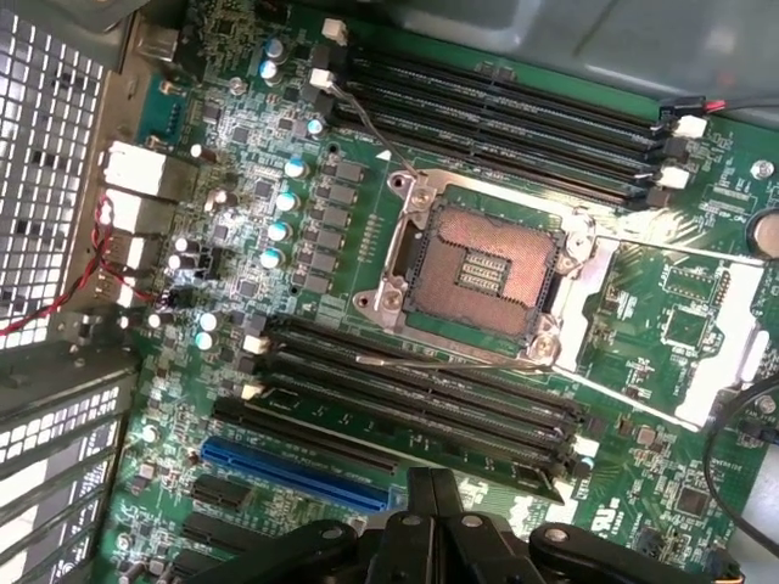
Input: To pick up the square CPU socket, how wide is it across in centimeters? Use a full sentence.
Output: The real-world width of the square CPU socket is close to 5.9 cm.
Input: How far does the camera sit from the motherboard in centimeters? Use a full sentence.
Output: The distance between the lens and the motherboard is 20.6 cm.
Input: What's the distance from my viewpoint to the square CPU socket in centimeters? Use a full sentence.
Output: Relative to the camera, the square CPU socket sits at a depth of 21.5 cm.
